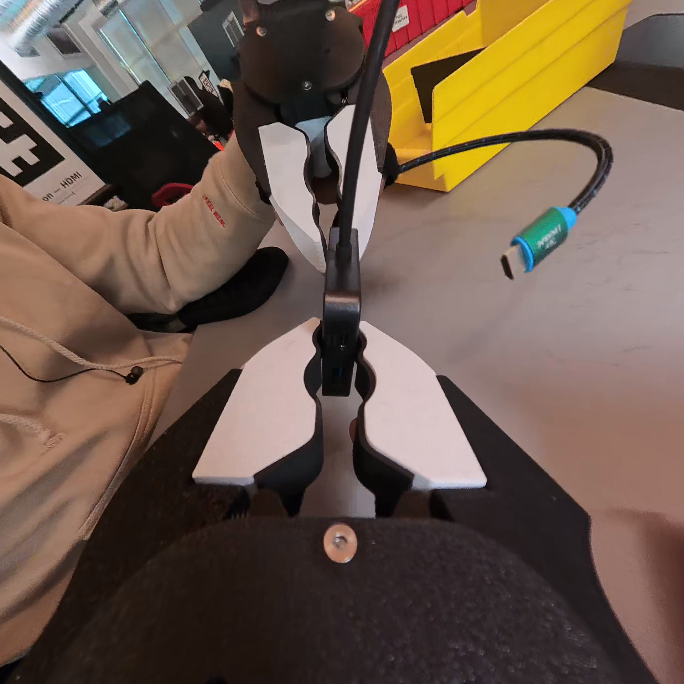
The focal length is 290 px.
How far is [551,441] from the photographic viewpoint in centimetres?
14.9

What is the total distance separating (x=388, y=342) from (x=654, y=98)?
40.4 centimetres

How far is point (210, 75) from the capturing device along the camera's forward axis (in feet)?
15.47

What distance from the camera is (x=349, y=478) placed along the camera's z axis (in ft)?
0.60

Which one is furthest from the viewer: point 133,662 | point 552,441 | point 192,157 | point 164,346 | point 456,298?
point 192,157

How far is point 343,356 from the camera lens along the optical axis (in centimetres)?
11.7

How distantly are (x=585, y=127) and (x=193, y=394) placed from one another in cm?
49.9

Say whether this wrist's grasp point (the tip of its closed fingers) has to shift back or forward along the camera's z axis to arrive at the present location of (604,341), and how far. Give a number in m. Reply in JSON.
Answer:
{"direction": "forward", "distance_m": 0.023}

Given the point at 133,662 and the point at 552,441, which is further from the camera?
the point at 552,441

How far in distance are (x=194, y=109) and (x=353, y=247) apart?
451.5cm

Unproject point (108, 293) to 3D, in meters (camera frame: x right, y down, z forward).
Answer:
(-0.299, -0.063, 0.368)

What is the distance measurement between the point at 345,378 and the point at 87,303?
0.37 metres

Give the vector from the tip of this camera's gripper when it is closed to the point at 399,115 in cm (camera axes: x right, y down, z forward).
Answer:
(8.9, -33.9, 29.7)

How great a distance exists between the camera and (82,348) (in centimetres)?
32.8

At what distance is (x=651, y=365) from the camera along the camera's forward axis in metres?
0.15

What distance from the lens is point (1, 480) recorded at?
0.22 m

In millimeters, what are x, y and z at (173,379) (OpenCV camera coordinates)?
(-207, 46, 353)

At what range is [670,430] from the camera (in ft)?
0.43

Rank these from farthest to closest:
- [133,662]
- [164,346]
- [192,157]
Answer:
[192,157] > [164,346] > [133,662]

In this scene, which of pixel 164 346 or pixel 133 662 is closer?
pixel 133 662

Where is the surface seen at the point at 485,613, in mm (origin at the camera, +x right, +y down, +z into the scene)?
(21, 40, 42)

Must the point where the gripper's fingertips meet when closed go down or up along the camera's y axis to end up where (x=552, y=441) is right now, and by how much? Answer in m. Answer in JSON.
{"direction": "down", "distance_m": 0.060}

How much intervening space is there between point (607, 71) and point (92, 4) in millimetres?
7447

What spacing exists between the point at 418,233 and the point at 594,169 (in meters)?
0.16

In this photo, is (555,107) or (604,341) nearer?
(604,341)

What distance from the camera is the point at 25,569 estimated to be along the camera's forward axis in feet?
0.76

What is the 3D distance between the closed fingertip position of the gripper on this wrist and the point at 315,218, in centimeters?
7.1
